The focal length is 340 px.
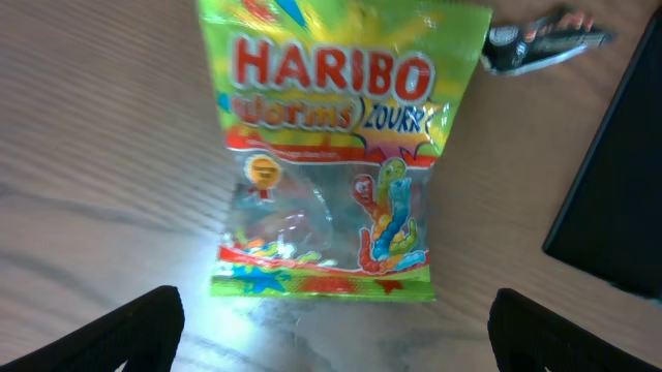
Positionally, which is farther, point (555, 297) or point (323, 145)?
point (555, 297)

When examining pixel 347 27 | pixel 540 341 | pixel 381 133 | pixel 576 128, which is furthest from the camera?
pixel 576 128

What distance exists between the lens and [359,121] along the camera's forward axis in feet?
0.599

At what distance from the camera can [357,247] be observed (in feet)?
0.648

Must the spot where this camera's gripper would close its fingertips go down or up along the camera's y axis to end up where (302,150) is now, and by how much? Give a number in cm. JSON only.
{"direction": "up", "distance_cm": 5.2}

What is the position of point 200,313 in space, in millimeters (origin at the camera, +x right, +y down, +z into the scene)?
(-90, 86, 226)

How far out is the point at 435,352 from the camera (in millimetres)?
247

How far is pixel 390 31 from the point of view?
0.171 metres

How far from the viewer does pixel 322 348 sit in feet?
0.780

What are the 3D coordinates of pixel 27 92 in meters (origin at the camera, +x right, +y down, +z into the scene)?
(-0.183, -0.056, 0.199)

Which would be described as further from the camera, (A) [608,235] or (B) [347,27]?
(A) [608,235]

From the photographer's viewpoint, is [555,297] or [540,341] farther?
[555,297]

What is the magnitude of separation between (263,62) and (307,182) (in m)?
0.066

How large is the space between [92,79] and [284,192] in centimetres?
13.7

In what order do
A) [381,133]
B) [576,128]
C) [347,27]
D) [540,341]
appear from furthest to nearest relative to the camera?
[576,128] > [381,133] > [347,27] > [540,341]

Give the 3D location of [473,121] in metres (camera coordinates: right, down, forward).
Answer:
(0.095, -0.044, 0.228)

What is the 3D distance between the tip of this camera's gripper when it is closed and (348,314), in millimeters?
153

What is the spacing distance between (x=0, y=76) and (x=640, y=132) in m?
0.417

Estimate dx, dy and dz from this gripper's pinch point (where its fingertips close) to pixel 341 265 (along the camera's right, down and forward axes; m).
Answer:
(0.006, 0.012, 0.102)

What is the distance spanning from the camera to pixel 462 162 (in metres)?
0.231

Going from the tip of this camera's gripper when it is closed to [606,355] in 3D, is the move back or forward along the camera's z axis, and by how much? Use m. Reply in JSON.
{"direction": "back", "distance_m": 0.037}

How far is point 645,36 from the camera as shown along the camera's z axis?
0.230 meters

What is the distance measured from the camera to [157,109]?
0.679ft

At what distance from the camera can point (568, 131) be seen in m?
0.235

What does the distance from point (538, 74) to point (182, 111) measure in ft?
0.777

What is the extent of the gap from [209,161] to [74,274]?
11.4 centimetres

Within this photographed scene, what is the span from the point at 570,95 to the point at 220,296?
0.270 meters
